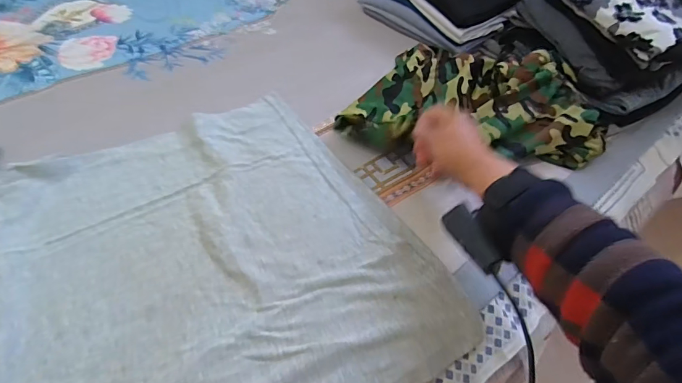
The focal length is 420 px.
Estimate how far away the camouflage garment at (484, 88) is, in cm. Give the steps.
Endpoints: (336, 115), (605, 138)
Real size: about 41.0 cm
Size in pixels = sqrt((605 - 336)^2 + (138 - 115)^2) = 270 px
Depth = focal length * real size / size in pixels = 420 * 41.0 / 270 = 63.8 cm
